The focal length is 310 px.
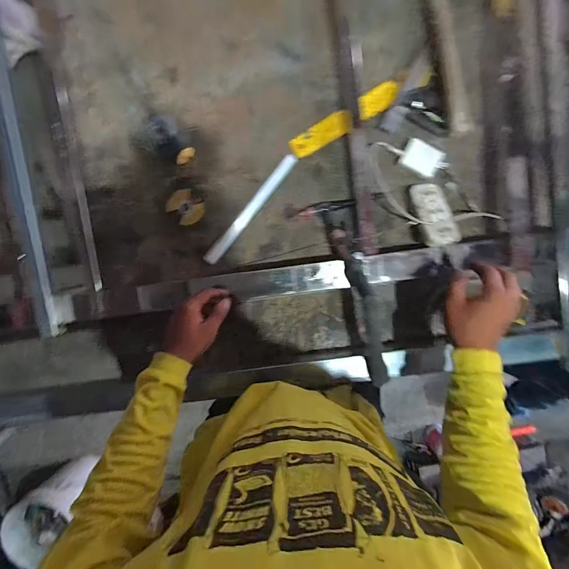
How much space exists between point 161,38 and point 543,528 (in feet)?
6.547

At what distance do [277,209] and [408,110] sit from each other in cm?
29.1

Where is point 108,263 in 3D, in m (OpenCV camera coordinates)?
(-0.334, -0.039, 0.589)

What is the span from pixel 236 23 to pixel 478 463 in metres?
0.790

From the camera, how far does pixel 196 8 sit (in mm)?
557

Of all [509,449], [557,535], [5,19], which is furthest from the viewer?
[557,535]

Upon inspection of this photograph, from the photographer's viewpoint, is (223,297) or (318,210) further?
(318,210)

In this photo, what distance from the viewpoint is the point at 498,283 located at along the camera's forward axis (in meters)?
0.426

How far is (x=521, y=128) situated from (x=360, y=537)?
68.8 cm

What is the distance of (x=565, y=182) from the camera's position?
20.98 inches

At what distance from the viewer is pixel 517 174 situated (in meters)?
0.542

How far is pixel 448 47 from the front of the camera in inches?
21.01

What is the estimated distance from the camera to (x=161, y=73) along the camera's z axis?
573 millimetres

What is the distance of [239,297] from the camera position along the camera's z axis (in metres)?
0.615

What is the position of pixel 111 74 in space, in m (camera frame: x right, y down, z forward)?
(-0.314, -0.383, 0.563)

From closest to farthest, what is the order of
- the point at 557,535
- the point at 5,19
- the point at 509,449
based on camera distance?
the point at 509,449, the point at 5,19, the point at 557,535

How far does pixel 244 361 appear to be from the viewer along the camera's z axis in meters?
0.619

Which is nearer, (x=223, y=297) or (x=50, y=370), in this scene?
(x=223, y=297)

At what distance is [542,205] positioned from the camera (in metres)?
0.549

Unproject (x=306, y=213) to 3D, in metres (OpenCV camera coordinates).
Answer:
(0.041, -0.136, 0.594)

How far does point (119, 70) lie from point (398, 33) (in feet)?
1.660

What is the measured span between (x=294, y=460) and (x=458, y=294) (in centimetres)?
31.9
